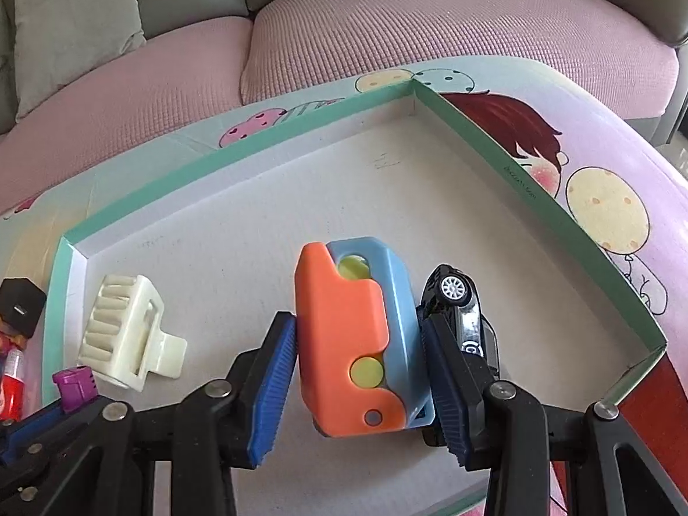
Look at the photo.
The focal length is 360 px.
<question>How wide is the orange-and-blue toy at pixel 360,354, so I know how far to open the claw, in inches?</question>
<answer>Edge to edge, the orange-and-blue toy at pixel 360,354 spans 1.6 inches.</answer>
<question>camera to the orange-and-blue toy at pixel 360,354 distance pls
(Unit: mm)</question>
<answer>From where the picture was taken, the orange-and-blue toy at pixel 360,354 is about 105 millimeters away.</answer>
